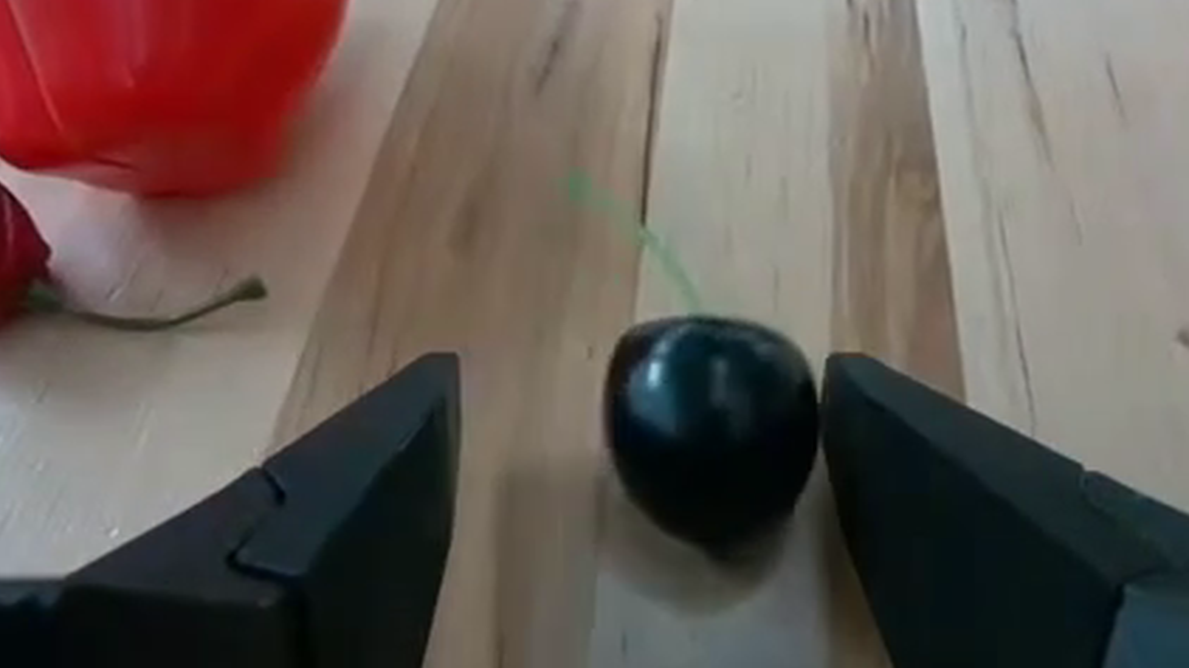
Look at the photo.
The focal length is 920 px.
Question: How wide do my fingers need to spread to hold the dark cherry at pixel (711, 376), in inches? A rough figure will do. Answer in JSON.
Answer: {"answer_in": 1}

